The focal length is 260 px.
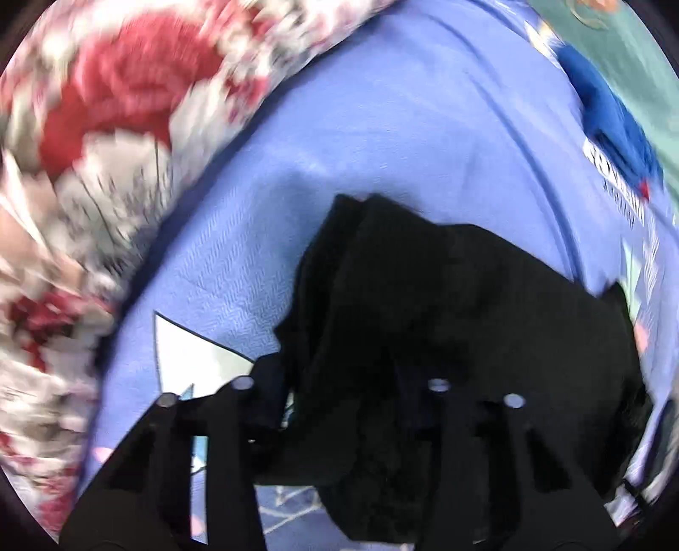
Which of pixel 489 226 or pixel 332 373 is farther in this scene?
pixel 489 226

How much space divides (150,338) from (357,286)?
4.93 inches

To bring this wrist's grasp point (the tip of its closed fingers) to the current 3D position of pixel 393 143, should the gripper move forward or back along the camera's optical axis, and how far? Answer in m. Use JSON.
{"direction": "forward", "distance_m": 0.041}

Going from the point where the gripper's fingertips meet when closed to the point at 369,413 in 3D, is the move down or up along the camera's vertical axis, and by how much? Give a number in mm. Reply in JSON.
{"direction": "down", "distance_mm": 28}

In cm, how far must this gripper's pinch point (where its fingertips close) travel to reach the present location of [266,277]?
5.2

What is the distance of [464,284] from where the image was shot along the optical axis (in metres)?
0.138

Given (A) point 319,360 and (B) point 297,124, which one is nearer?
(A) point 319,360

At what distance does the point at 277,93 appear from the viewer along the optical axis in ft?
0.562

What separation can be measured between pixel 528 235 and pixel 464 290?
0.289ft

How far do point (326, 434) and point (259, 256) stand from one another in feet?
0.321

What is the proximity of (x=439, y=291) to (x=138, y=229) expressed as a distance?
0.536 ft

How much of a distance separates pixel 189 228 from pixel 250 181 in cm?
4.8

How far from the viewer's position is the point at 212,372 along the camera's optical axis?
12.2 centimetres

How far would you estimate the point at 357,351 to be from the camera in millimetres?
117

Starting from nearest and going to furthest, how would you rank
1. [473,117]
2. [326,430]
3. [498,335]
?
[326,430]
[498,335]
[473,117]

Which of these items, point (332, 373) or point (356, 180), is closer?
point (332, 373)

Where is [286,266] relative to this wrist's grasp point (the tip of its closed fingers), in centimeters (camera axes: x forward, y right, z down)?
(1.0, -2.9, -3.9)

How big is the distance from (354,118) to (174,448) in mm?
215

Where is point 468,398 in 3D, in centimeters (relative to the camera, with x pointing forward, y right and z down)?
(6.5, 3.8, 3.7)

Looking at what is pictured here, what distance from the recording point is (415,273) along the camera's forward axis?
0.132 meters

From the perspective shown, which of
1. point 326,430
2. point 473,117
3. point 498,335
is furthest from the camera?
point 473,117

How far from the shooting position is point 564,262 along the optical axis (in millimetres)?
162

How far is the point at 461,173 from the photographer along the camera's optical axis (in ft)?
0.561

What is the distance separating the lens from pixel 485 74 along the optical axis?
0.649ft

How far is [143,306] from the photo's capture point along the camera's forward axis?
0.125 m

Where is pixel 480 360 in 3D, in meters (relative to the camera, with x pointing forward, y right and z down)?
(0.131, 0.082, 0.051)

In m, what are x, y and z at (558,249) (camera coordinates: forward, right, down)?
(0.164, 0.185, -0.021)
